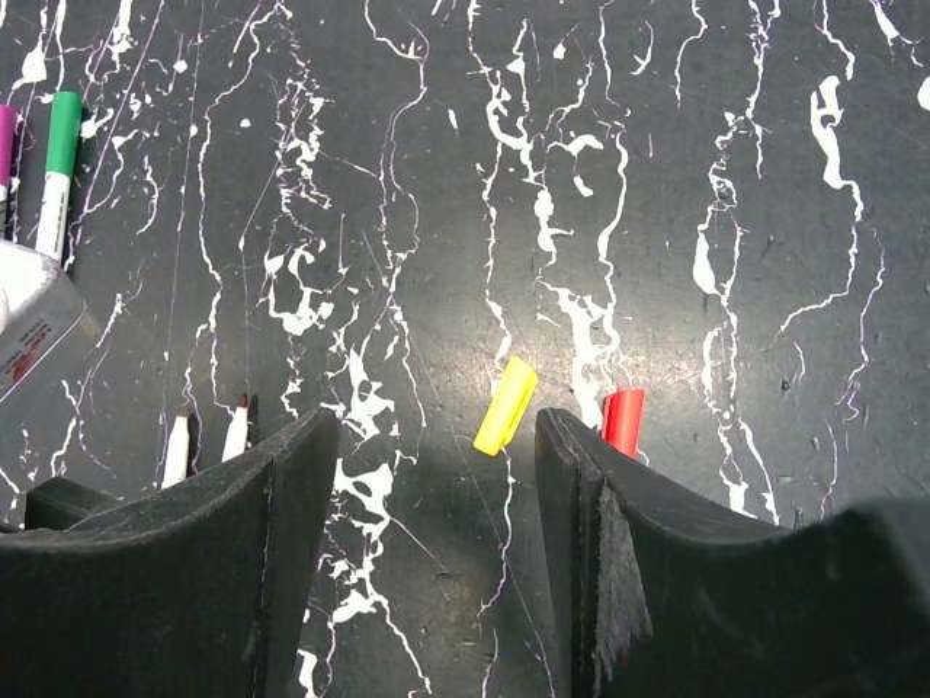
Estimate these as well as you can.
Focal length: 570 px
Prompt: Would nudging the red cap at (621, 406) a little to the right in the camera's view make the gap between the red cap at (621, 406) and the gripper larger or smaller?
Response: larger

Prompt: In a left-right flipped copy of this image, is the gripper to the left or right of the red cap at (621, 406)?
Response: right

Prompt: To push the yellow cap at (518, 381) closer to the green cap at (66, 105), which way in the camera image should the gripper shove it, right or left?
Response: left

Prompt: A vertical line sweeps across the photo from right to left. Which does it reach last, the green cap at (66, 105) or the yellow cap at (518, 381)?
Response: the green cap

